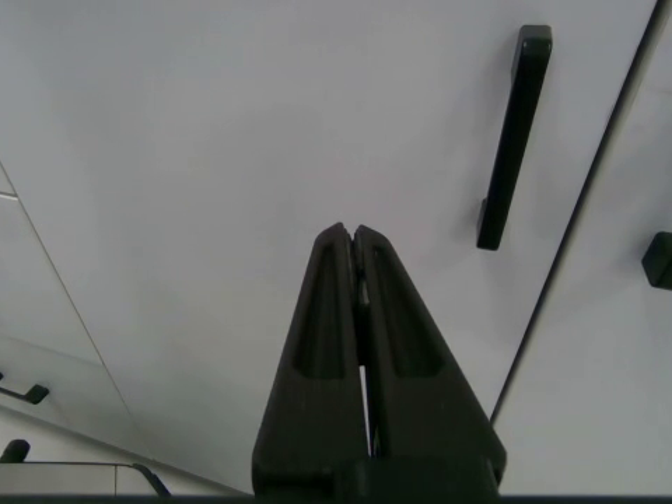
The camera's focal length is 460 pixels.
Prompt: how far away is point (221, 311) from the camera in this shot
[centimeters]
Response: 34 cm

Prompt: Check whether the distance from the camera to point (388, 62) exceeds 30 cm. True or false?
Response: false

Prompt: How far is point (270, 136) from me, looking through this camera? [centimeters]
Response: 23 cm

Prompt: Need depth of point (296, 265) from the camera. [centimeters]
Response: 29 cm

